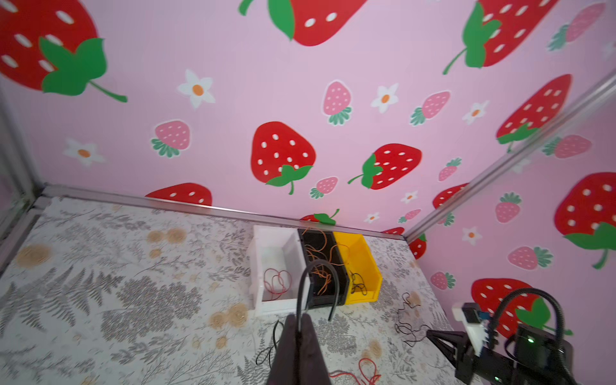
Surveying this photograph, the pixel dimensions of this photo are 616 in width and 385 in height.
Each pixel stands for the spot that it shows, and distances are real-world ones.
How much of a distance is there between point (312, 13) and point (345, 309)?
619 millimetres

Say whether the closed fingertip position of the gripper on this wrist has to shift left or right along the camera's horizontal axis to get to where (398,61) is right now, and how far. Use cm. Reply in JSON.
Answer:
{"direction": "right", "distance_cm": 20.0}

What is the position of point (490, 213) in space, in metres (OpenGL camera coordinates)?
(0.661, -0.038, -0.743)

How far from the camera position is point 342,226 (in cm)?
82.8

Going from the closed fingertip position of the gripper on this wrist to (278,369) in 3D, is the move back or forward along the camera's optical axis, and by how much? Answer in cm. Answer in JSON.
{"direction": "back", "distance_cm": 3.0}

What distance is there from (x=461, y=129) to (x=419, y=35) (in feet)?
1.035

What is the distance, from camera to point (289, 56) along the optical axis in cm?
38.7

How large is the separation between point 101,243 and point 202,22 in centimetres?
42.5

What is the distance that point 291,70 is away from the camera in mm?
404

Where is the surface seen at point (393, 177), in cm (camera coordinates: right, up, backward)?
(30.3, 7.3, -69.0)

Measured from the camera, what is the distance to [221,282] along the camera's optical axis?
48.5 centimetres

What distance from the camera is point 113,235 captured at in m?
0.445

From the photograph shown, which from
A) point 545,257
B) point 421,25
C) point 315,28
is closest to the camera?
point 315,28

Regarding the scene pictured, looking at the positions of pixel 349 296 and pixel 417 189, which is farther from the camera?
pixel 417 189

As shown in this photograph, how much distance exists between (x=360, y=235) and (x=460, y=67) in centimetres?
46.1

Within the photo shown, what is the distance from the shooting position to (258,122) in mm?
467

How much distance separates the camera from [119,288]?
0.397 m

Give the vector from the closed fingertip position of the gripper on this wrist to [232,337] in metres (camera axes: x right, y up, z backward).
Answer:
(-0.131, -0.202, -0.337)

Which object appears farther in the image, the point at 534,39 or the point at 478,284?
the point at 478,284

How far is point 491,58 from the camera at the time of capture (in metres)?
0.461

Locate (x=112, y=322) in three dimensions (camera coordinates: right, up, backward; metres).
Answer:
(-0.318, -0.191, -0.366)

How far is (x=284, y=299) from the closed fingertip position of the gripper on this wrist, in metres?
0.466

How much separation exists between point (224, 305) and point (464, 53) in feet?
2.304

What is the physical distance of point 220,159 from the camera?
51.3 cm

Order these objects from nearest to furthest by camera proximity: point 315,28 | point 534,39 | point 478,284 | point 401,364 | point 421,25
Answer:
1. point 315,28
2. point 421,25
3. point 534,39
4. point 401,364
5. point 478,284

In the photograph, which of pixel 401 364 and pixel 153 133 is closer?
pixel 153 133

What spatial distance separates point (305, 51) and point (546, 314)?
2.940ft
